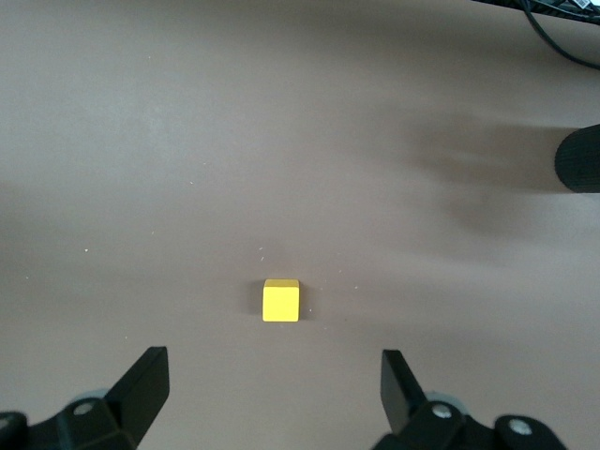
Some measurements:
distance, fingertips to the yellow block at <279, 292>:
13.3 inches
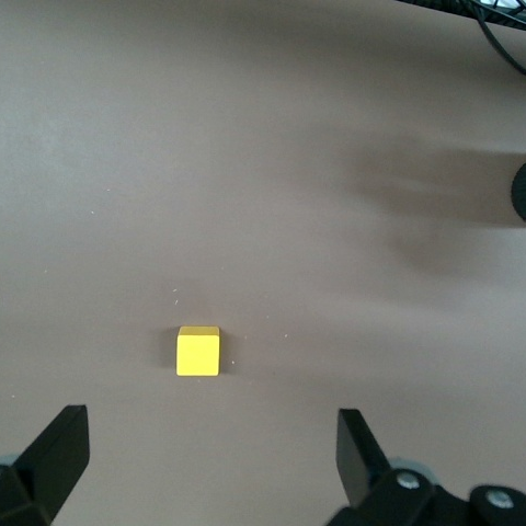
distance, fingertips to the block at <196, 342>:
13.3 inches
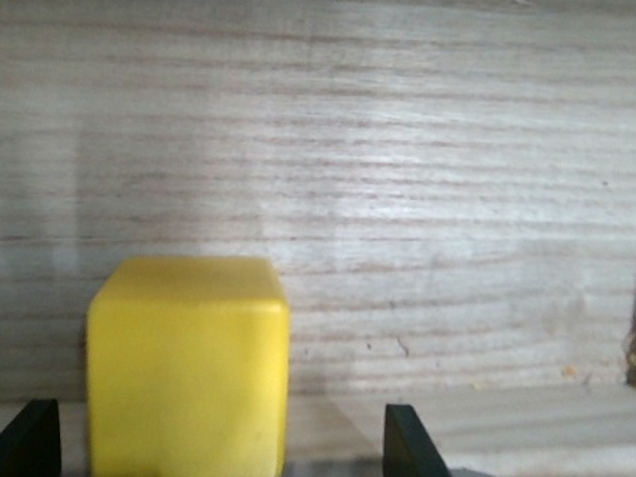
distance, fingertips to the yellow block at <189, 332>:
1.9 inches
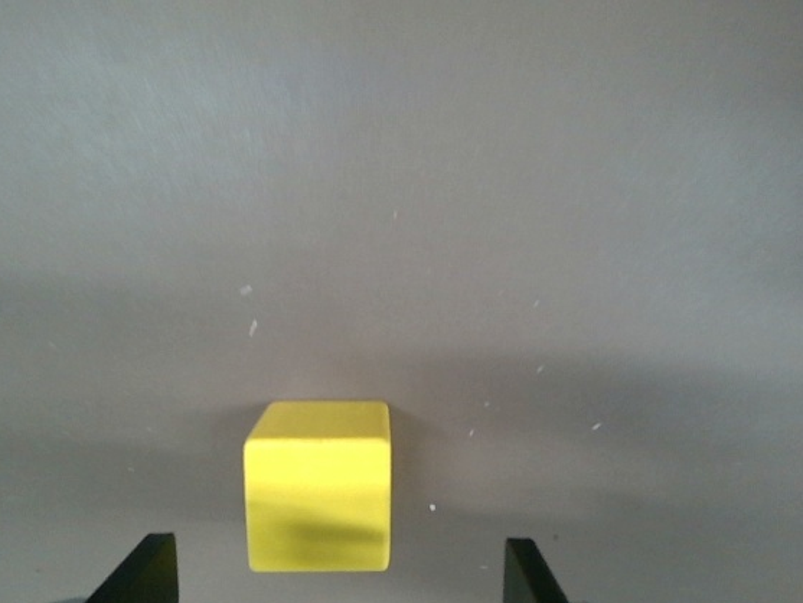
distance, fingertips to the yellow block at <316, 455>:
1.3 inches
